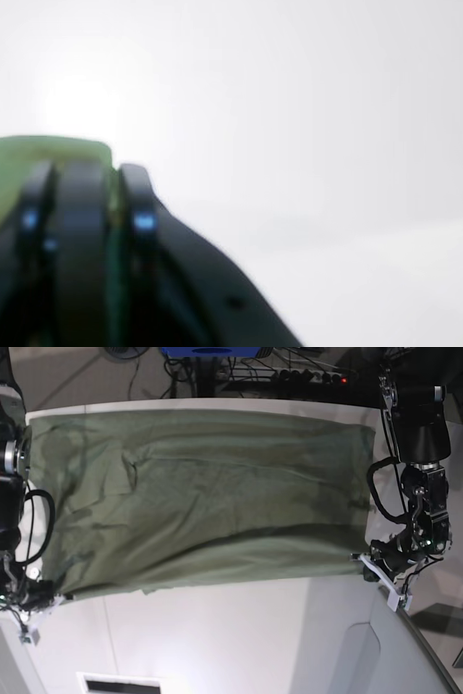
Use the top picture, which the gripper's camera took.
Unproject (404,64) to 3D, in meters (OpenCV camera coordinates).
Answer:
(0.059, -0.038, 0.241)

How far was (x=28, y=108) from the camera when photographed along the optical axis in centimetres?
20.9

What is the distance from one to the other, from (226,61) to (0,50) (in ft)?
0.266

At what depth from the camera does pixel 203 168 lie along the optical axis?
22.4 centimetres

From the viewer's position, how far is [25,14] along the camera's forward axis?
211 mm

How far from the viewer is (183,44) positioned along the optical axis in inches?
8.82

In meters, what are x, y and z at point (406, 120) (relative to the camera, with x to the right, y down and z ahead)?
(0.061, -0.018, 0.241)

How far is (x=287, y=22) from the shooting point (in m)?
0.232

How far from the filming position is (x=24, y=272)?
86 millimetres

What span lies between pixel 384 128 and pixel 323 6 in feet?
0.162

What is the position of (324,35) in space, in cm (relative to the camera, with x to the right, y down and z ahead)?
(3.1, -4.8, 23.5)

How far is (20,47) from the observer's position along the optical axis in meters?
0.210

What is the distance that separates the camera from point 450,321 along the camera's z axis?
0.242m

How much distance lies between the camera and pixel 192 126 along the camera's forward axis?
0.735 ft
